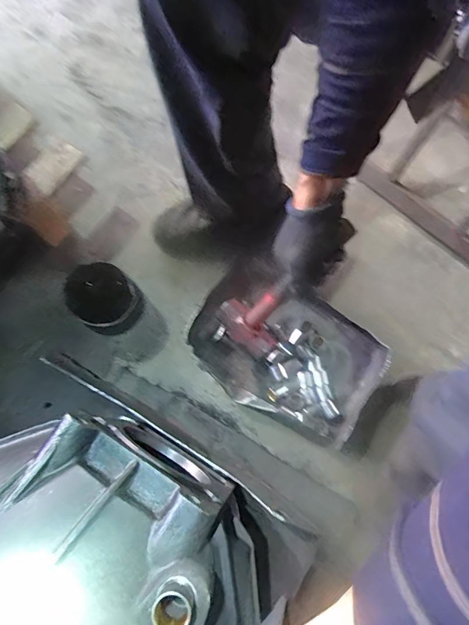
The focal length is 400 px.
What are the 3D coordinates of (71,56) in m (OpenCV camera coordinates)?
(-0.322, -0.506, 0.788)

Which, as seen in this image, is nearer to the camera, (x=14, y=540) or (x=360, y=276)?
(x=14, y=540)

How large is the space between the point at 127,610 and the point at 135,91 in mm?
904

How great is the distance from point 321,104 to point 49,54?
62.4cm

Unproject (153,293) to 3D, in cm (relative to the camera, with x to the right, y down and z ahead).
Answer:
(-14.2, -3.3, 70.1)

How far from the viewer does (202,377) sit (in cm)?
68.2

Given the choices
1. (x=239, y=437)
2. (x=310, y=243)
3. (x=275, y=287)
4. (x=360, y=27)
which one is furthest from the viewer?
(x=239, y=437)

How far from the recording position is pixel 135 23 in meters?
0.868

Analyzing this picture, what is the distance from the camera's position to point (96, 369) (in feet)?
2.195

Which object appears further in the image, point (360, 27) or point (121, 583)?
point (360, 27)

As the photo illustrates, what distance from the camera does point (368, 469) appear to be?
0.590 metres

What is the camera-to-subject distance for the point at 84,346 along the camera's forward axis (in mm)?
679

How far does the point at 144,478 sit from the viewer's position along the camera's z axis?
34.9cm

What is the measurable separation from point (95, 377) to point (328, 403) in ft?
1.220

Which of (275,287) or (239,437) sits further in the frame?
(239,437)

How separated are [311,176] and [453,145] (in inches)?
20.63

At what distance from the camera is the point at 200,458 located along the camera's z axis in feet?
1.739

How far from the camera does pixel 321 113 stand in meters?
0.406

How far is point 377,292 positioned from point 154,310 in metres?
0.399

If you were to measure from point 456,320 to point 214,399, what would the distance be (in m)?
0.440

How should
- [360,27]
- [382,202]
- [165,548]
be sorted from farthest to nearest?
[382,202] → [360,27] → [165,548]

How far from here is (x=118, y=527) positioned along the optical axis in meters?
0.311

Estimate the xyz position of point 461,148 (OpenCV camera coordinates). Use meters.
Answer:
(0.447, -0.323, 0.784)
